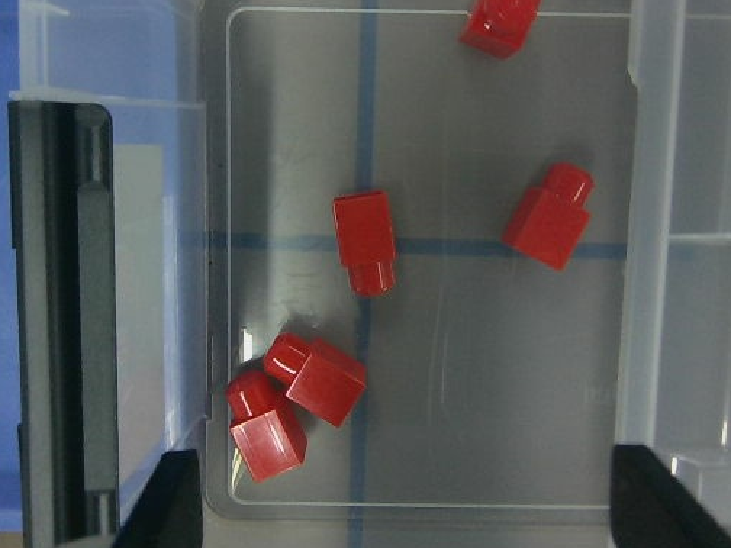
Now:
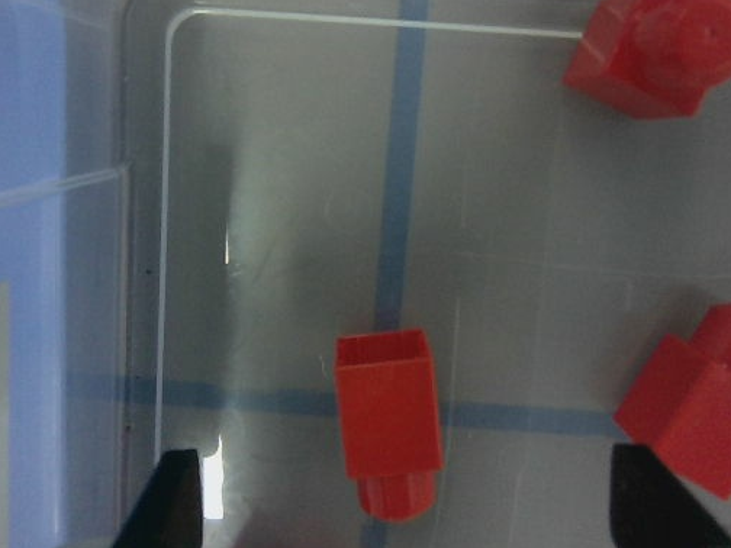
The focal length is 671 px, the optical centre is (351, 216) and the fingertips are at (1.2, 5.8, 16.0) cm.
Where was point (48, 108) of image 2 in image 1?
[169, 62]
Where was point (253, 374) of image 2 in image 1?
[285, 226]
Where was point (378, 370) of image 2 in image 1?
[356, 201]
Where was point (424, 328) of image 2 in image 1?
[384, 190]
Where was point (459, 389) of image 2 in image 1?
[407, 229]
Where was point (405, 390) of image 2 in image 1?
[371, 213]
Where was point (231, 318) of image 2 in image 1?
[271, 191]
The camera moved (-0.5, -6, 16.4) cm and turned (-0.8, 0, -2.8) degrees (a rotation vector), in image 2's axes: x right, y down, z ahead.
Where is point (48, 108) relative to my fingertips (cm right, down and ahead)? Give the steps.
In image 1: (169, 62)
Lens distortion: small
Without the rotation = (169, 62) rotated by (0.8, 0, 2.8) degrees = (176, 43)
Disparity in x = 176 - 48 = 128 px
Pixels from centre = 176 - 351 = -175 px
Depth = (focal length × move right - pixels from centre × move ahead) / disparity = (671 × (-0.5) - (-175) × 16.4) / 128 = (-335.5 - (-2870)) / 128 = 2534.5 / 128 = 19.8 cm
Right of the camera = (x - centre x) × depth / focal length = (48 - 351) × 19.8 / 671 = -8.9 cm
Down from the camera = (y - centre y) × depth / focal length = (108 - 216) × 19.8 / 671 = -3.2 cm
Offset = (right, down, depth) - fingertips = (-8.9, -3.2, 19.8) - (1.2, 5.8, 16.0) = (-10.1, -9.0, 3.8) cm
Between the fingers? no
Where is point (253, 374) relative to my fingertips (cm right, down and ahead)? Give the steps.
In image 1: (285, 226)
Lens distortion: small
Without the rotation = (285, 226) rotated by (0.8, 0, 2.8) degrees = (285, 213)
Disparity in y = 213 - 374 = -161 px
Pixels from centre = 213 - 216 = -3 px
Depth = (focal length × move down - pixels from centre × move ahead) / disparity = (671 × (-6) - (-3) × 16.4) / (-161) = (-4026 - (-49.2)) / (-161) = -3976.8 / (-161) = 24.7 cm
Right of the camera = (x - centre x) × depth / focal length = (253 - 351) × 24.7 / 671 = -3.6 cm
Down from the camera = (y - centre y) × depth / focal length = (374 - 216) × 24.7 / 671 = 5.8 cm
Offset = (right, down, depth) - fingertips = (-3.6, 5.8, 24.7) - (1.2, 5.8, 16.0) = (-4.8, 0.0, 8.7) cm
Between the fingers? no
